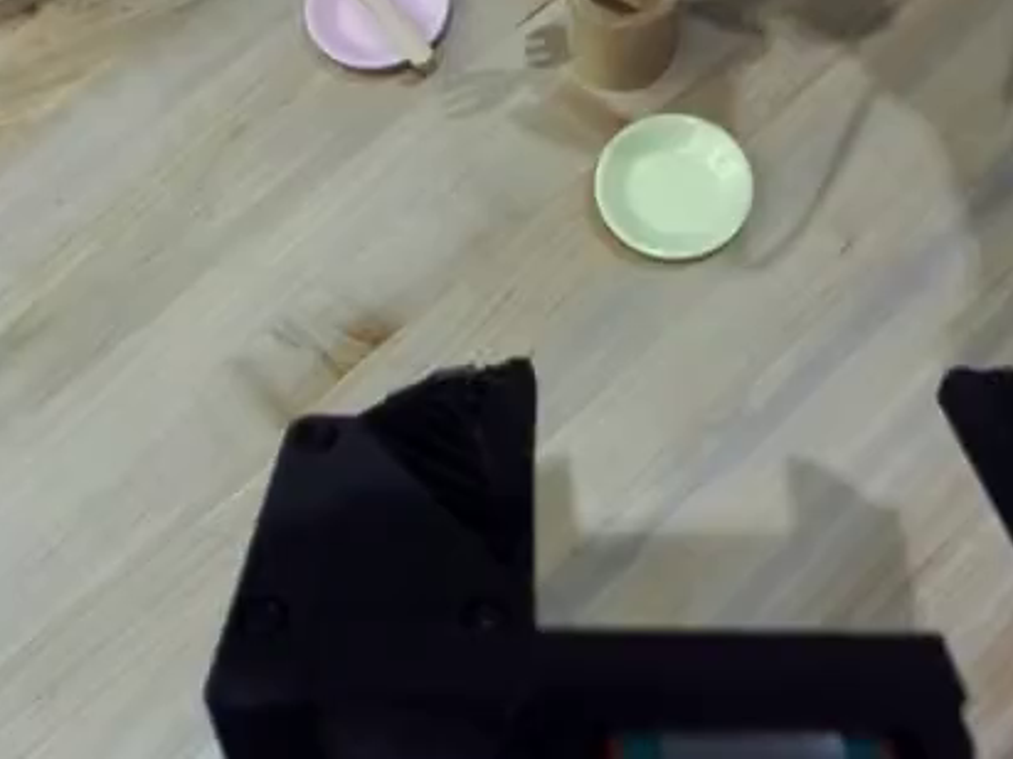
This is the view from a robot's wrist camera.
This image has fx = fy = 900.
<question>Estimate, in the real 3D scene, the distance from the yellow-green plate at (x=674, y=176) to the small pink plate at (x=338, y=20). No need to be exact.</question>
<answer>About 20 cm.</answer>
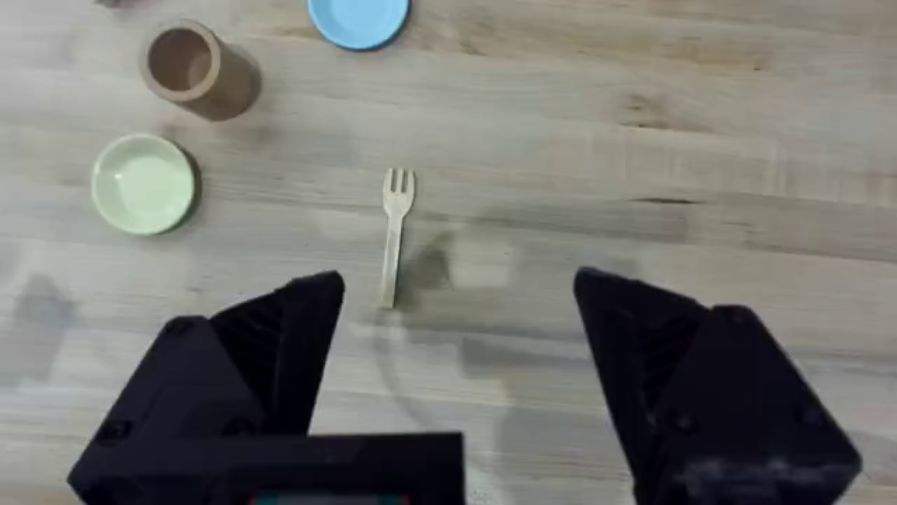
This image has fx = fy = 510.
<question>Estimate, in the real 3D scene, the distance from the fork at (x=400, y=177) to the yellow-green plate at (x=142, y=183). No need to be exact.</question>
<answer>About 21 cm.</answer>
